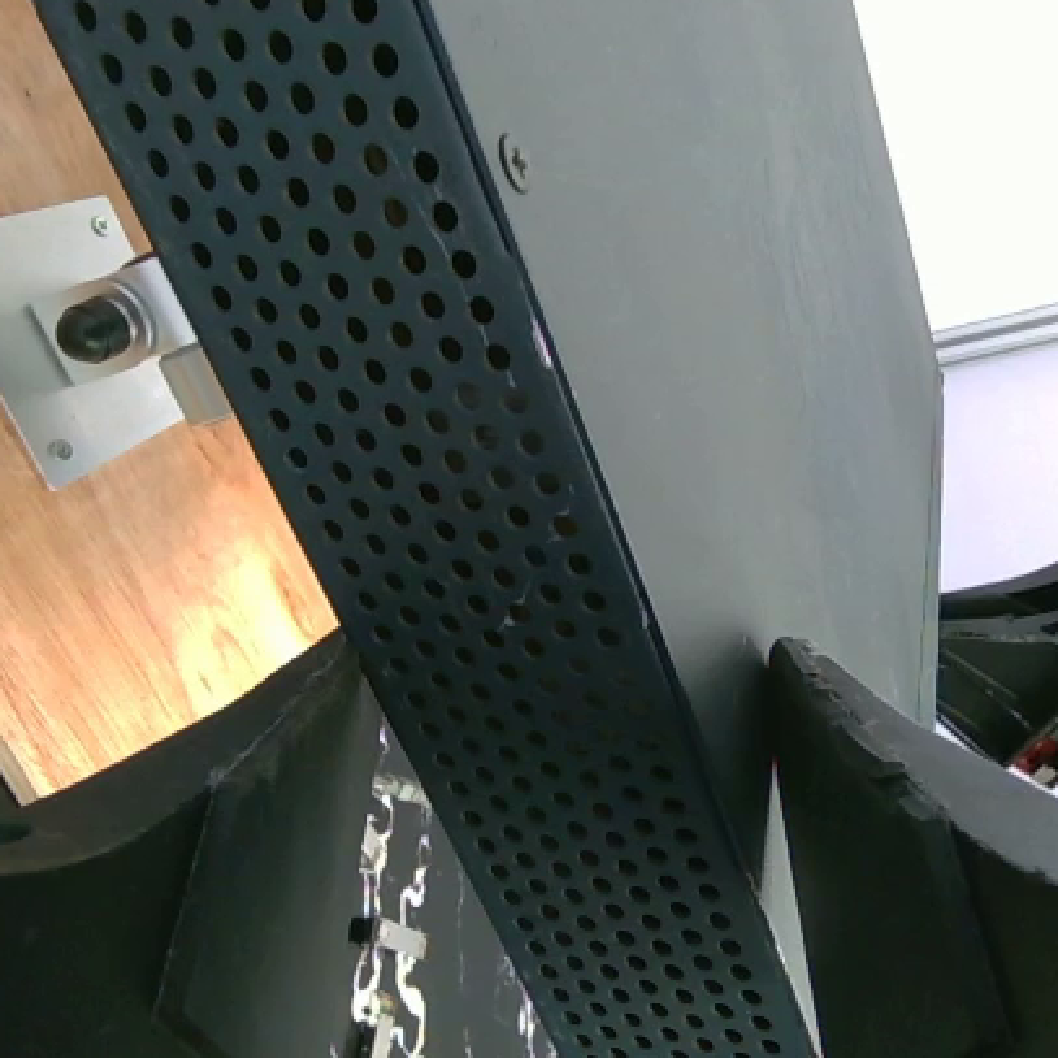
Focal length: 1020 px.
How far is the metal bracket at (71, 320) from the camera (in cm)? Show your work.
Actual size ≈ 9.9 cm
Edge pixels: (17, 217), (137, 445)
Size in the image = √((137 - 17)² + (445 - 217)²) = 258 px
Distance from the camera = focal length × actual size / size in the image = 1020 × 9.9 / 258 = 39.1 cm
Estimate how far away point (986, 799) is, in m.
0.085
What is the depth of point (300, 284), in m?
0.105
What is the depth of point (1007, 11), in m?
0.824
